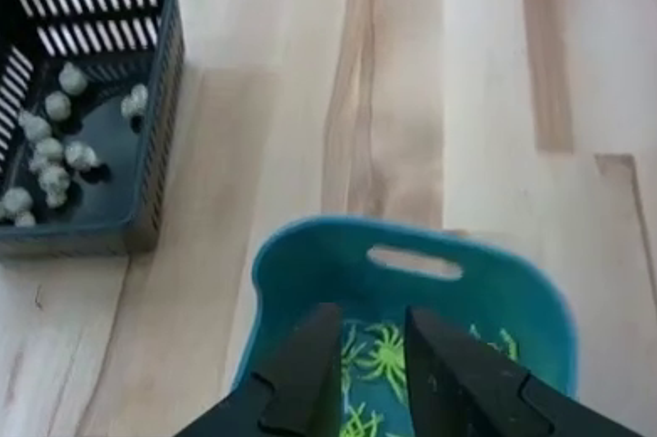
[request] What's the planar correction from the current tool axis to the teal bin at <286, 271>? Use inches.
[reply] left: 0.9; down: 0.9
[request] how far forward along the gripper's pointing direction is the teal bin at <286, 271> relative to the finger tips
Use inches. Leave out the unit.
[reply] 3.2
